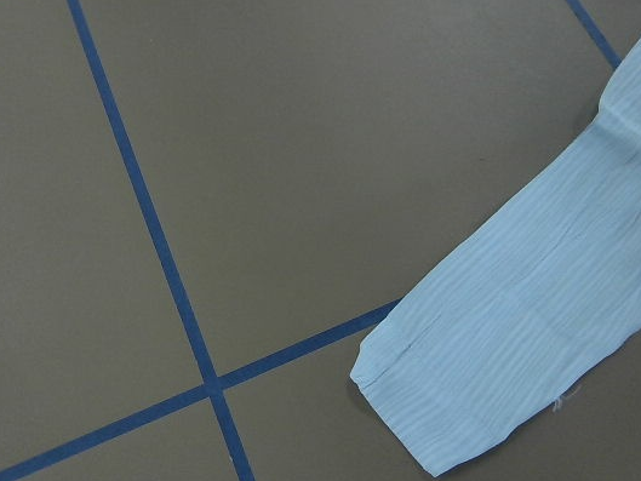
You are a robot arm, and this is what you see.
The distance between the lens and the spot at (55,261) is 42.4 centimetres.
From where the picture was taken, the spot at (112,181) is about 44.3 centimetres away.
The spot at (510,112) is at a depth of 46.2 centimetres.
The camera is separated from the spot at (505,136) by 45.5 centimetres.
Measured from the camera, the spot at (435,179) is 44.4 centimetres away.
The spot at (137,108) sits 46.3 centimetres from the camera.
